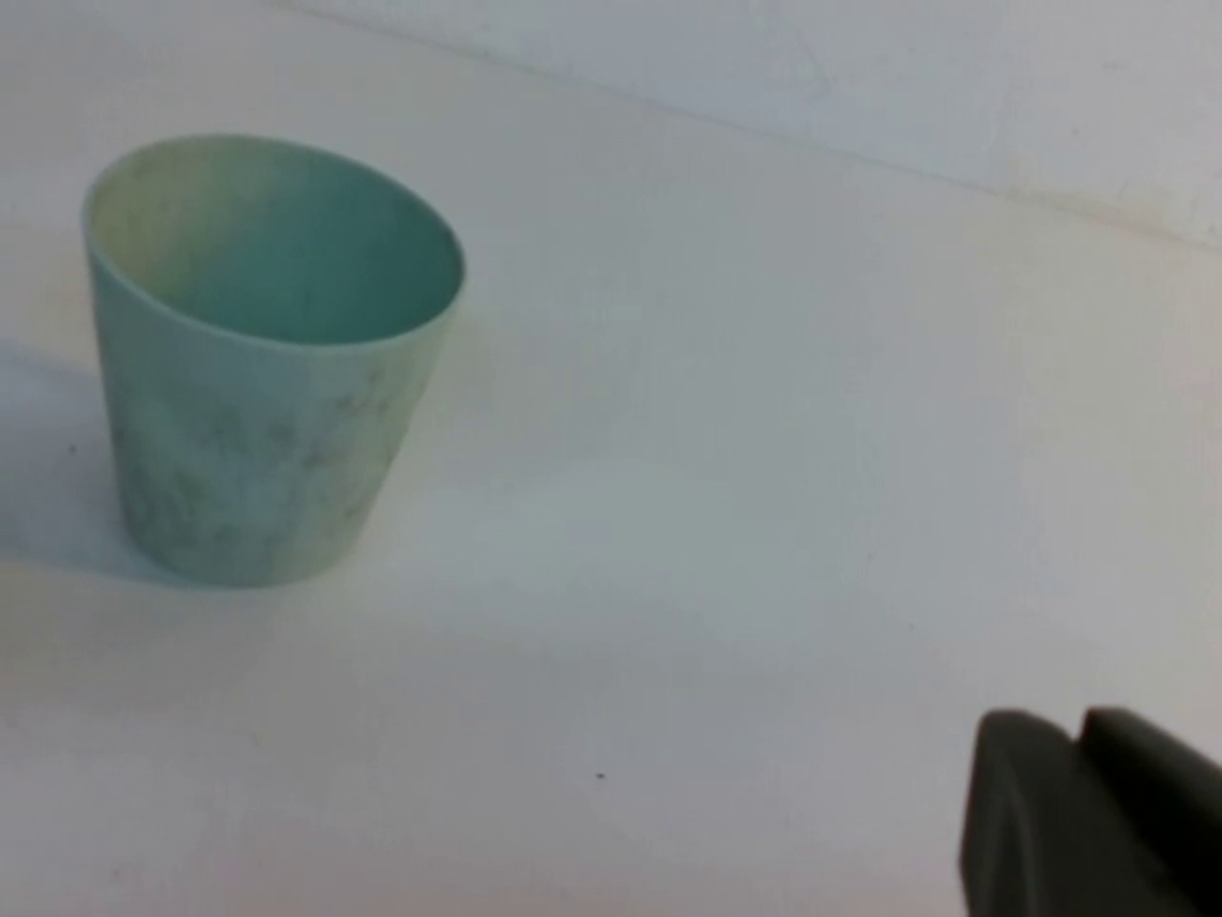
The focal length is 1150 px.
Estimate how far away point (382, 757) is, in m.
0.27
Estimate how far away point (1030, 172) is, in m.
0.64
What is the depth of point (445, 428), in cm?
35.9
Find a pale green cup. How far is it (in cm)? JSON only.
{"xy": [258, 365], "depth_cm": 22.6}
